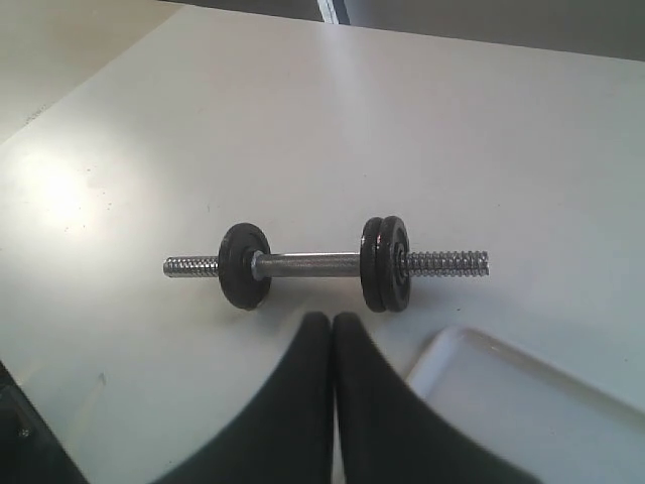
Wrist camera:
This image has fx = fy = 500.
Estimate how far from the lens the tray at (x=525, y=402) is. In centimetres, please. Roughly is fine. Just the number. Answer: 43
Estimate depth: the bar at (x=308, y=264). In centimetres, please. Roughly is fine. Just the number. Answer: 51
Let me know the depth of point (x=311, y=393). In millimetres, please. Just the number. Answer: 86
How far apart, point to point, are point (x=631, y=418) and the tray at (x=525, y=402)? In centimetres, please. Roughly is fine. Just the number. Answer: 8
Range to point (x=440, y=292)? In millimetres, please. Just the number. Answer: 518
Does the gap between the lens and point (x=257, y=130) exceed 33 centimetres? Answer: Yes
